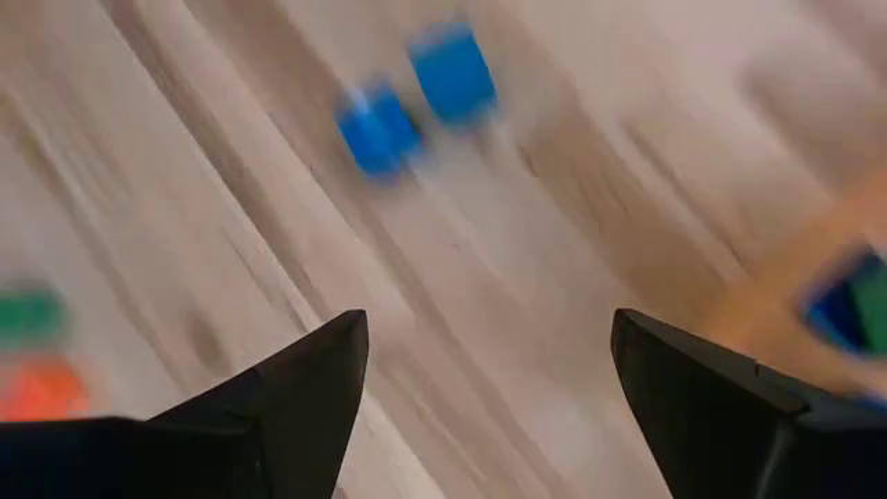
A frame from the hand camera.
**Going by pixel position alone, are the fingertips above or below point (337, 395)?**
The fingertips appear above point (337, 395) in the shot.

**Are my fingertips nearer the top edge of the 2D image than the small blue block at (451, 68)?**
No.

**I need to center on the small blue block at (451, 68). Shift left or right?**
I'm going with left.

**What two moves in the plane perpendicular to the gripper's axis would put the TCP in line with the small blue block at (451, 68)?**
You'd move 0.011 meters to the left and 0.061 meters up.

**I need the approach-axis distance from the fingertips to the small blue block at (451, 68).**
Roughly 0.114 meters ahead of the tips.

